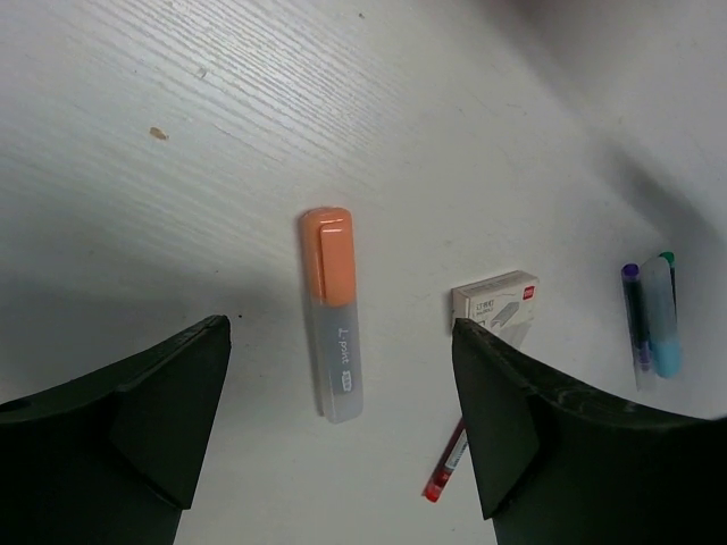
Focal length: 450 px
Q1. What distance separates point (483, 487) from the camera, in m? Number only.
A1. 0.113

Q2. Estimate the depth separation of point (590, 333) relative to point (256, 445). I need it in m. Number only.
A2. 0.103

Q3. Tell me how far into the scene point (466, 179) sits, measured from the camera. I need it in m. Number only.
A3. 0.248

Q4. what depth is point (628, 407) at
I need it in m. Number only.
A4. 0.075

